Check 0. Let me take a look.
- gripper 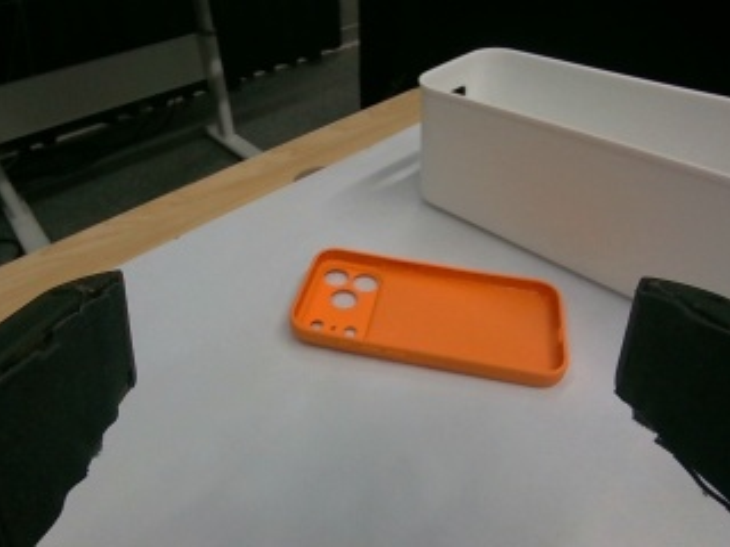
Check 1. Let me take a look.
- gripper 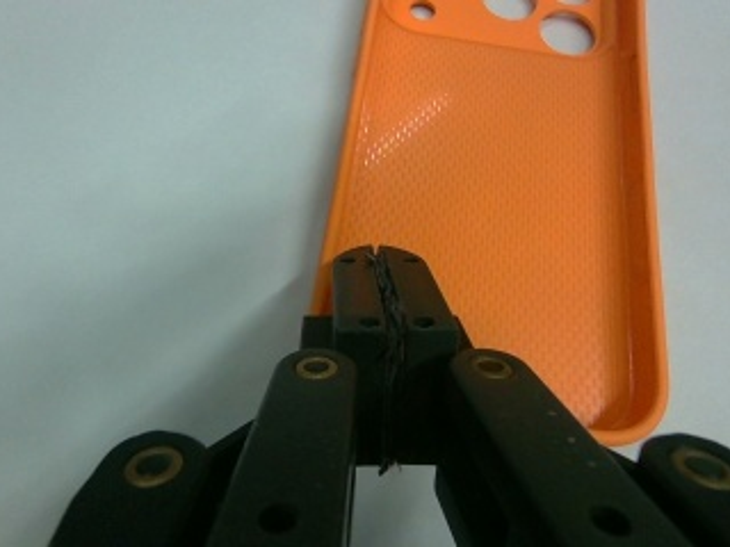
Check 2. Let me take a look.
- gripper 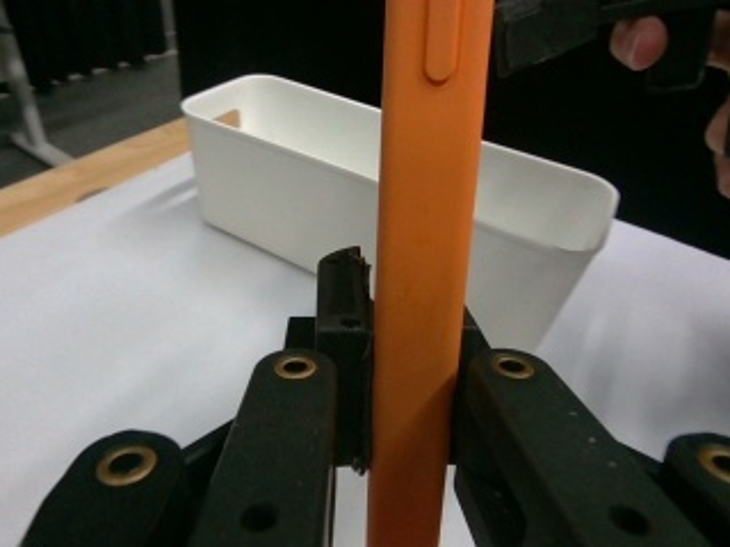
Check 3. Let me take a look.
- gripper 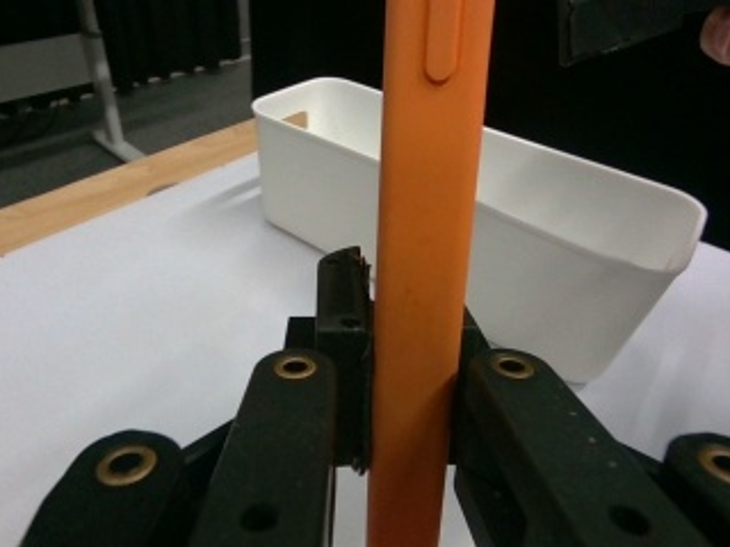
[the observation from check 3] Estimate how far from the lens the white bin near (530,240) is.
0.260 metres
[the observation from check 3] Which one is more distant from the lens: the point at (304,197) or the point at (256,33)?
the point at (256,33)
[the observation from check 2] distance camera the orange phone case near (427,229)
0.072 metres
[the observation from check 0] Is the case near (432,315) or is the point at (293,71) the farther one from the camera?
the point at (293,71)
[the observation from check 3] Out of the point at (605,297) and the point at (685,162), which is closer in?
the point at (605,297)
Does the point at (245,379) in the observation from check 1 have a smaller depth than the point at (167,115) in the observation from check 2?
yes
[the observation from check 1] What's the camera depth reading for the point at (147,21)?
0.139 metres
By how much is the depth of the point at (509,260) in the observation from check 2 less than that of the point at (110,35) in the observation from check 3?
1.731 metres
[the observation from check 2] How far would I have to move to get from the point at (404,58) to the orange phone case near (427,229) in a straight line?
0.023 metres
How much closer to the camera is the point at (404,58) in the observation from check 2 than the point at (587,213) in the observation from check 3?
0.264 metres
